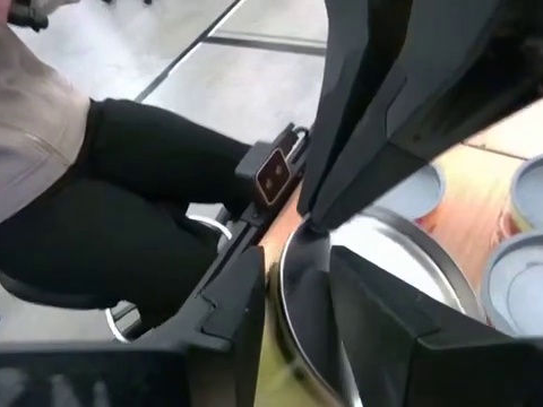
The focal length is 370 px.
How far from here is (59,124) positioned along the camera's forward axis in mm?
645

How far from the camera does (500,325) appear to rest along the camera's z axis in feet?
0.467

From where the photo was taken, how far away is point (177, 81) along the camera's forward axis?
6.795 feet

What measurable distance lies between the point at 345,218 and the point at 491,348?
0.072m

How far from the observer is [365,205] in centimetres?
11.1

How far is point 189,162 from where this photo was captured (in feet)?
2.226

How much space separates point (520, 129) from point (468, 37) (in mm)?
338

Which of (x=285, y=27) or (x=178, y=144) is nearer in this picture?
(x=178, y=144)

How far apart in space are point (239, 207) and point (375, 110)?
653 millimetres

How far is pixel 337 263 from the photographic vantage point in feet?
0.321

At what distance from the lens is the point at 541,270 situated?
0.154 meters

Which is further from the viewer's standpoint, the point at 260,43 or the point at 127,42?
the point at 127,42

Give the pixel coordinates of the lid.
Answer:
[404, 266]

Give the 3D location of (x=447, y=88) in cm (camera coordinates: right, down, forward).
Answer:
(4.0, -2.6, 8.3)

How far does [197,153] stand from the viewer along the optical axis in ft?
2.236

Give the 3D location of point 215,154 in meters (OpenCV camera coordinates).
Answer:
(-0.106, -0.093, 0.689)

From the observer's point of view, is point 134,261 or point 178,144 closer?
point 134,261

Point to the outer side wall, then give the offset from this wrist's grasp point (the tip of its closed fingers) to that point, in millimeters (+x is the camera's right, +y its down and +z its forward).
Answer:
(268, 362), offset (-11, 24, -12)

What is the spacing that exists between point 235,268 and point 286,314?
2.3 centimetres
